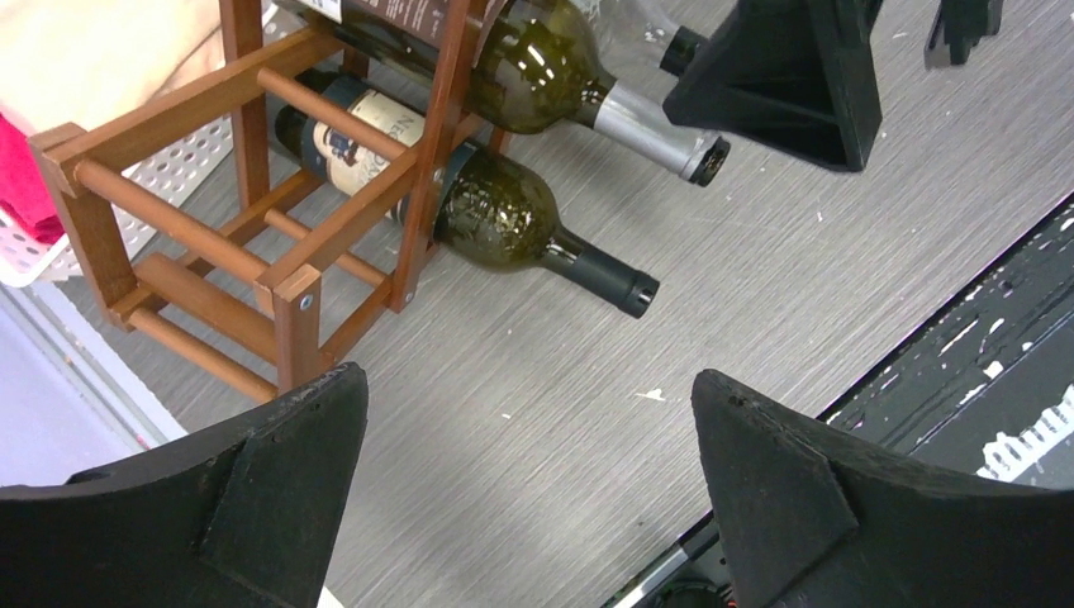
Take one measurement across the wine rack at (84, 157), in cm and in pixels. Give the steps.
Actual size ≈ 16.9 cm
Edges: (226, 63), (404, 308)
Apparent size = √((404 - 226)² + (308 - 63)²) = 303 px
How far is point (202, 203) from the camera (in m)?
0.47
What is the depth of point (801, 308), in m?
0.43
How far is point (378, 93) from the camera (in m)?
0.35
